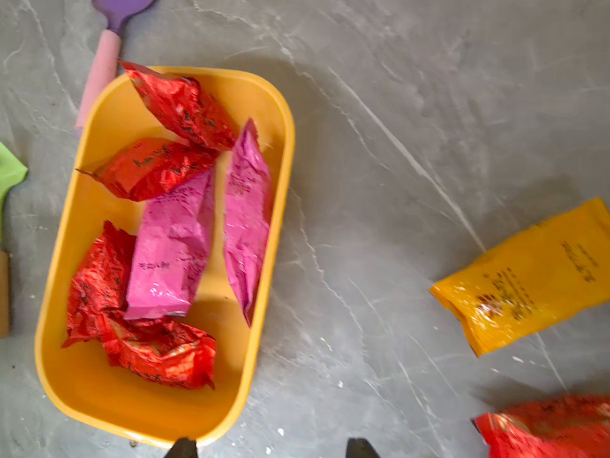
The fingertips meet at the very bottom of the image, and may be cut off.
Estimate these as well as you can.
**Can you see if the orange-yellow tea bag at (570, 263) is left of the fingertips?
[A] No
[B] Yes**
[A]

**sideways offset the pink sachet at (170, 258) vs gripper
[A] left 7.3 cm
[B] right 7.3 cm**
[A]

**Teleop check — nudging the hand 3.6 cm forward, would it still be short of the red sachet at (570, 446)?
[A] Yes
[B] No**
[A]

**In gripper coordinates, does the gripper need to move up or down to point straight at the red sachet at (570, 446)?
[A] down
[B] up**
[A]

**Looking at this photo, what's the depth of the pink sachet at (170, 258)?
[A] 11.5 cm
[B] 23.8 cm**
[B]

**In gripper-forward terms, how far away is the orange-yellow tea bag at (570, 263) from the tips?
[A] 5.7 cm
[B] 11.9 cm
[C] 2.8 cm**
[B]

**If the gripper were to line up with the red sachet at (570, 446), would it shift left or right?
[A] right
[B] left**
[A]

